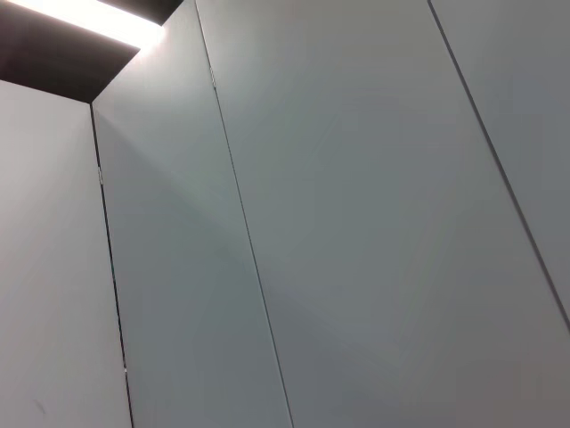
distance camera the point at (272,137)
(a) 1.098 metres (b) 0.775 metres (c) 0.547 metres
b
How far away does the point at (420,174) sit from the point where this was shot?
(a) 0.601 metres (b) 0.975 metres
a
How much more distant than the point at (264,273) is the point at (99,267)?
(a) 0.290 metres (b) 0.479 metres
a
